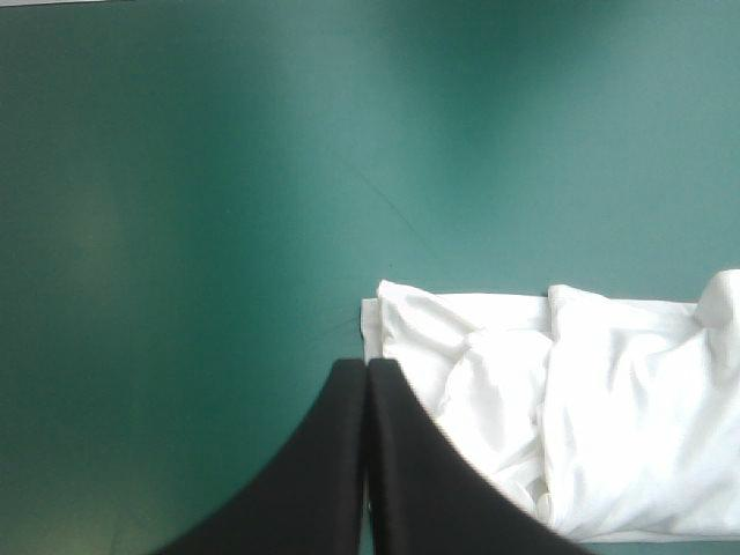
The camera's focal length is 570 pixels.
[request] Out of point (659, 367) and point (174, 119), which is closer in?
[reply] Point (659, 367).
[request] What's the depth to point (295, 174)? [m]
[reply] Roughly 0.479 meters.
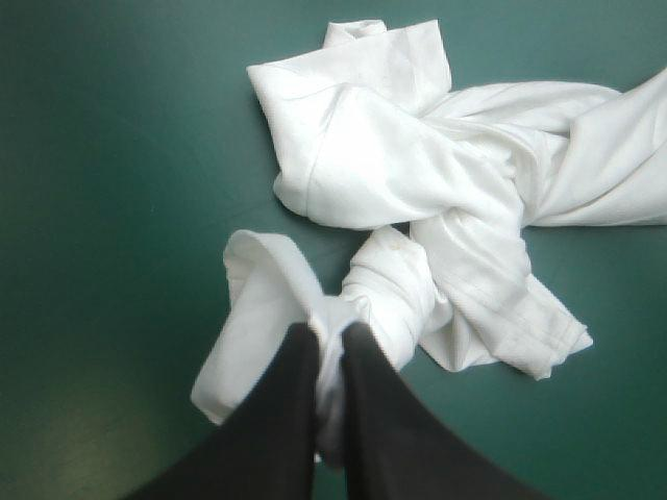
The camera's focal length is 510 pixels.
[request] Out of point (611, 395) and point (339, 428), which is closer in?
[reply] Point (339, 428).
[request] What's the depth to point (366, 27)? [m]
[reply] Roughly 0.329 meters.
